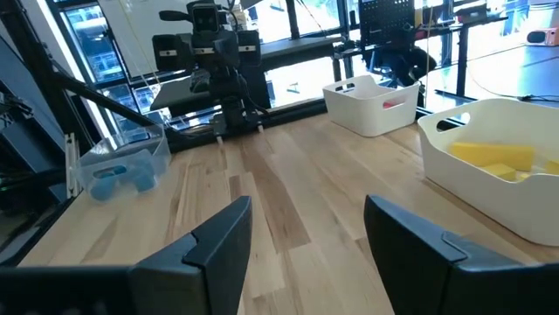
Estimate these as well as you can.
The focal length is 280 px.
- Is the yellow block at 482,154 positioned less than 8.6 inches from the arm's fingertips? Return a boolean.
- false
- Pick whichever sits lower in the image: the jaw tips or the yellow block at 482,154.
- the jaw tips
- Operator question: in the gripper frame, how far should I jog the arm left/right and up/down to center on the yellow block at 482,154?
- 10.3 inches right, 3.0 inches down
